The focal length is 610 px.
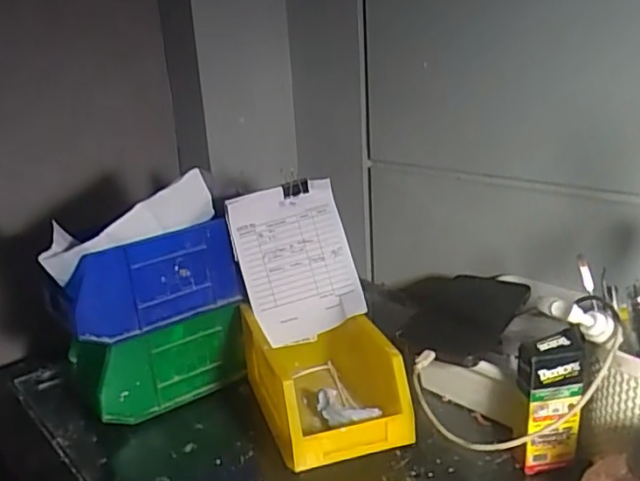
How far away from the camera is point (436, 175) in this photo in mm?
737

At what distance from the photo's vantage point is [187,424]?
0.54m

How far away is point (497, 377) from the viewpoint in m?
0.50

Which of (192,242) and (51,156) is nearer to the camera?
(192,242)

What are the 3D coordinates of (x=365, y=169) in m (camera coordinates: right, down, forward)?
(0.058, -0.092, 0.801)

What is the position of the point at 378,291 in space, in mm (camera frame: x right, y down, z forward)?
(76, 68, 808)

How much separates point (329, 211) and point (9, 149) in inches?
15.60

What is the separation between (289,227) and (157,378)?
18.6cm

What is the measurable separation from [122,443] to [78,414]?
0.198 feet

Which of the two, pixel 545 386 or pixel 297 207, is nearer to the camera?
pixel 545 386

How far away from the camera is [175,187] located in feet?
1.66

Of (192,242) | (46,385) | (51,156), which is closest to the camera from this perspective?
(192,242)

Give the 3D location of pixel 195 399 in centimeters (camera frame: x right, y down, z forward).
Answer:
(-12.1, 15.3, 57.5)

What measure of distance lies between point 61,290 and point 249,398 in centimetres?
20.4

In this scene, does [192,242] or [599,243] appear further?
[599,243]

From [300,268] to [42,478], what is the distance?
289 millimetres

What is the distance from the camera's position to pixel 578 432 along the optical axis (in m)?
0.47

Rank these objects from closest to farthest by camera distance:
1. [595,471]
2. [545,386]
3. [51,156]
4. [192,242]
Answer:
[595,471]
[545,386]
[192,242]
[51,156]

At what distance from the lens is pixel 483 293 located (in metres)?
0.66

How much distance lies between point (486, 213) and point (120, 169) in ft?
1.43

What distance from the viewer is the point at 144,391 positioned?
0.54 meters

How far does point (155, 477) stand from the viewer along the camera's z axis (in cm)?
47.5

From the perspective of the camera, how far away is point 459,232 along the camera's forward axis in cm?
73.0
